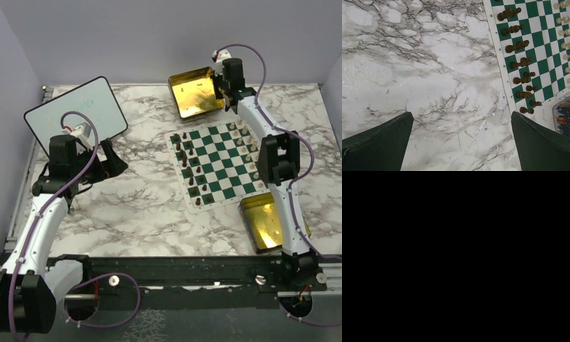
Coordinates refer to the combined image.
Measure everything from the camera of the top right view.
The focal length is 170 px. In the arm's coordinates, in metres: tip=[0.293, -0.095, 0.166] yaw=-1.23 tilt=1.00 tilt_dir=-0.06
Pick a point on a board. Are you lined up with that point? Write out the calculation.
Board: at (535, 42)
Where the gripper would land if it went straight down: (416, 106)
Gap right in the picture ≈ 0.300 m
Gap up in the picture ≈ 0.156 m
Picture right, in the arm's axes = (cos(yaw), sin(yaw)) = (cos(-1.23), sin(-1.23)) = (0.334, -0.942)
Picture up, in the arm's axes = (-sin(yaw), cos(yaw)) = (0.942, 0.334)
Move = gap right * picture right + gap up * picture up = 0.300 * (0.334, -0.942) + 0.156 * (0.942, 0.334) = (0.247, -0.230) m
Target = tip + move = (0.293, -0.095) + (0.247, -0.230) = (0.540, -0.325) m
Distance to move = sqrt(0.247^2 + (-0.230)^2) = 0.338 m
Lined up (within 0.02 m)? 0.338 >= 0.02, so no
